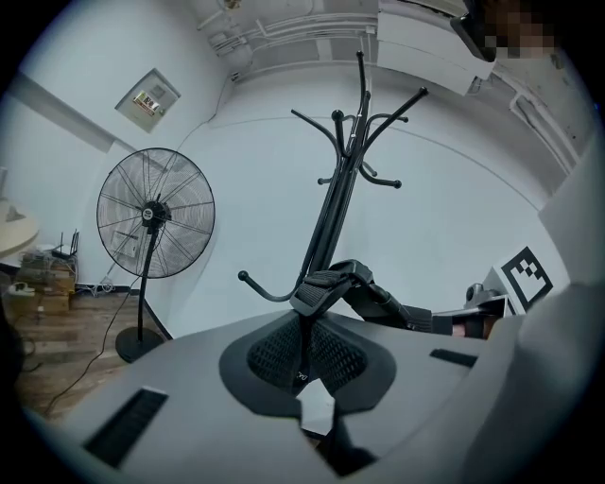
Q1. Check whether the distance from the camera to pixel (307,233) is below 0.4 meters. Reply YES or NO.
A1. NO

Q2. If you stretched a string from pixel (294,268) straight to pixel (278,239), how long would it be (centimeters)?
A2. roughly 18.9 centimeters

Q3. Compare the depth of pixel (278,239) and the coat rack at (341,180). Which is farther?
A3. pixel (278,239)

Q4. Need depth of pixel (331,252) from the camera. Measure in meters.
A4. roughly 0.284 meters

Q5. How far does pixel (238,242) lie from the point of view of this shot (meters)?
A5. roughly 0.853 meters

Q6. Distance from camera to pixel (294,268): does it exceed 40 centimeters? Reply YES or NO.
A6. YES

